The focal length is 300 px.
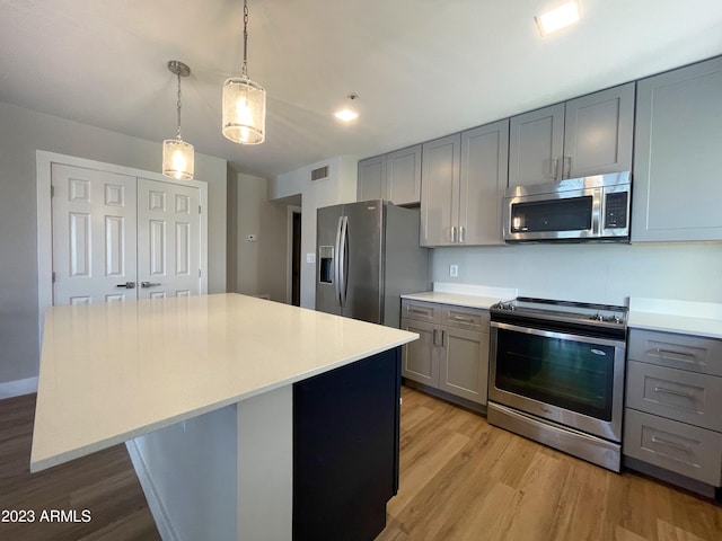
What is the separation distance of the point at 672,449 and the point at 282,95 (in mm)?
3292

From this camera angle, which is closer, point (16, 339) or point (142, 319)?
point (142, 319)

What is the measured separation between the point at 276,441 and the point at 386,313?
76.1 inches

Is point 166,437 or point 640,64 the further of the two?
point 640,64

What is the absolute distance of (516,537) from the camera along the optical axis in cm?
137

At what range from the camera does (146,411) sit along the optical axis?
647 mm

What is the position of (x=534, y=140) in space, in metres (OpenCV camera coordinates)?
(1.34, -1.01, 2.31)

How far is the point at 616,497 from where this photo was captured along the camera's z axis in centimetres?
161

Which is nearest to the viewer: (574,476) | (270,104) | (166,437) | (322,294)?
(166,437)

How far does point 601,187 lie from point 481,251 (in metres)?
1.10

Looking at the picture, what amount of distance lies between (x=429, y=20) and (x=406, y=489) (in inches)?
97.0

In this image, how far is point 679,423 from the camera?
64.6 inches

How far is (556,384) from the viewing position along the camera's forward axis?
2.00 meters

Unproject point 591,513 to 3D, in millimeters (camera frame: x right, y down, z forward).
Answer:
(1161, 1224, 1506)

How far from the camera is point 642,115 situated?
6.22 ft

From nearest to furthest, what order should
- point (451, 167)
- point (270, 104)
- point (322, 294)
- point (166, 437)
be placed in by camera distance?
point (166, 437) → point (270, 104) → point (451, 167) → point (322, 294)

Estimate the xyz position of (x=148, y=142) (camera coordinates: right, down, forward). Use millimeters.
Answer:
(-2270, -1367, 3193)

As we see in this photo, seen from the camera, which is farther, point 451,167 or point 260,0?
point 451,167

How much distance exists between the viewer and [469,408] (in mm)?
2521

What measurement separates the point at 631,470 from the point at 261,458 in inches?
88.9

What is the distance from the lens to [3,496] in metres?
1.55

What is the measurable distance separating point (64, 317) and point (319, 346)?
146cm

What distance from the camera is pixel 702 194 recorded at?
1737 mm
